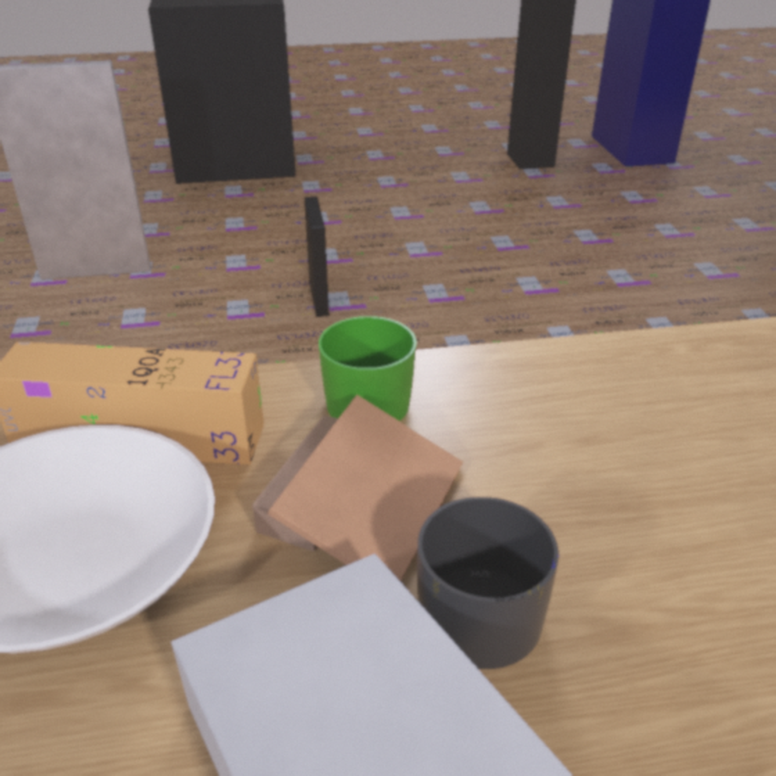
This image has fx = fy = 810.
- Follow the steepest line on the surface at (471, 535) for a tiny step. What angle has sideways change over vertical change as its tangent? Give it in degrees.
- 2 deg
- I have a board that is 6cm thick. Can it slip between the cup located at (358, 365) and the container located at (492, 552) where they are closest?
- yes
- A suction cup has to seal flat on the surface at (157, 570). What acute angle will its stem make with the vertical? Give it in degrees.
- 28 deg
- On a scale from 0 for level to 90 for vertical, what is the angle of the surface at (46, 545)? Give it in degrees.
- 0 deg
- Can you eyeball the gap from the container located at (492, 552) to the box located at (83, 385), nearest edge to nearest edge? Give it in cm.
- 14cm
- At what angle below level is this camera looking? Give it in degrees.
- 36 deg
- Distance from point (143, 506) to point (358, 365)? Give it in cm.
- 18cm
